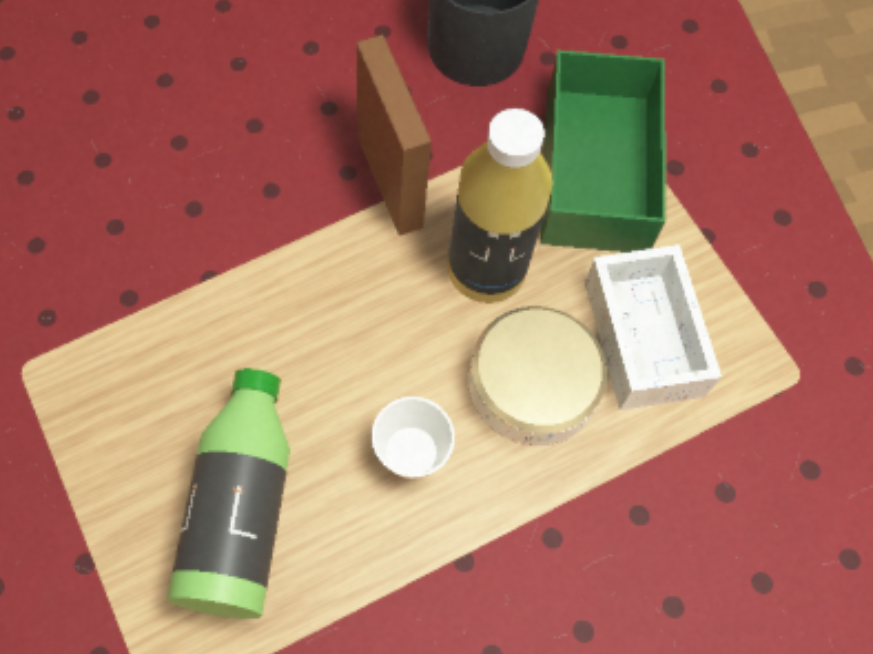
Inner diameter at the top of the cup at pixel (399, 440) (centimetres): 4.7 cm
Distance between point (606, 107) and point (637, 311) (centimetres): 16.4 cm
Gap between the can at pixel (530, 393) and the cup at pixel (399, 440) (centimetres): 2.6 cm
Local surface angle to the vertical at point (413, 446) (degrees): 90 degrees
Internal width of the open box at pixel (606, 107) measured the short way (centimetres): 7.0 cm
